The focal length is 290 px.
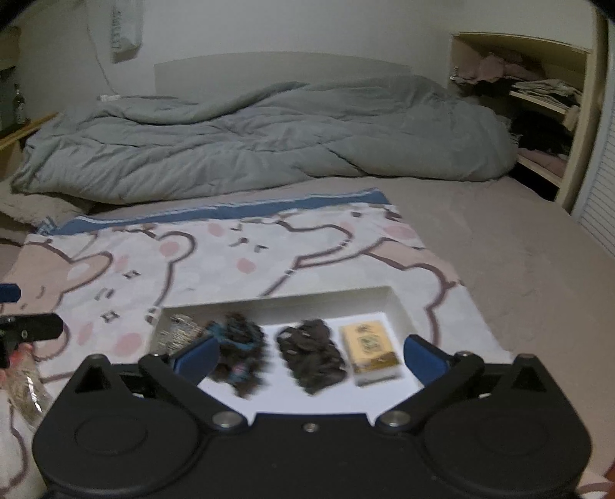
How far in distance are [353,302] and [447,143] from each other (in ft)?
2.511

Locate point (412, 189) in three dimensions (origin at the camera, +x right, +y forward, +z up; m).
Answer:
(0.279, 0.764, 0.223)

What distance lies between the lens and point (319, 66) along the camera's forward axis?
1009 mm

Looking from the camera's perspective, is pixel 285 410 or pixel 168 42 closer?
pixel 285 410

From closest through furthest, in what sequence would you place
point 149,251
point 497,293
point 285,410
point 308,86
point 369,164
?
point 285,410 → point 497,293 → point 149,251 → point 369,164 → point 308,86

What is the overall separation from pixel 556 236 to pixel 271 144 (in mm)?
856

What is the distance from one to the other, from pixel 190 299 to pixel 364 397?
0.290 meters

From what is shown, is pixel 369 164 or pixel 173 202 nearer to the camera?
pixel 173 202

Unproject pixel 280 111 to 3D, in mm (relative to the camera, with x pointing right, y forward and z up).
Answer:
(-120, 897, 547)

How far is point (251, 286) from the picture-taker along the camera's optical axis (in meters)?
0.444

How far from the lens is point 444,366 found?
0.300 feet

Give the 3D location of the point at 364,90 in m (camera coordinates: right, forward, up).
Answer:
(0.190, 0.931, 0.672)

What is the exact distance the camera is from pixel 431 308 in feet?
1.313

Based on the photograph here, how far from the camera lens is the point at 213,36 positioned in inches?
33.10

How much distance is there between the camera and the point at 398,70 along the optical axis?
1.069 metres

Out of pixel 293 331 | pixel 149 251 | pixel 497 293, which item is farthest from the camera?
pixel 149 251

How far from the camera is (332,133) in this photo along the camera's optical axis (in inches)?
30.63

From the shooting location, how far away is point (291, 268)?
476 millimetres

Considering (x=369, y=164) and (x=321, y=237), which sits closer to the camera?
(x=321, y=237)

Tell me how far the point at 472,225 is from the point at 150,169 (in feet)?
2.831

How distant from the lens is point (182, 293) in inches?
16.56

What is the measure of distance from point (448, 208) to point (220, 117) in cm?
82.1

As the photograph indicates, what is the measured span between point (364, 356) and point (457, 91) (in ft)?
4.830
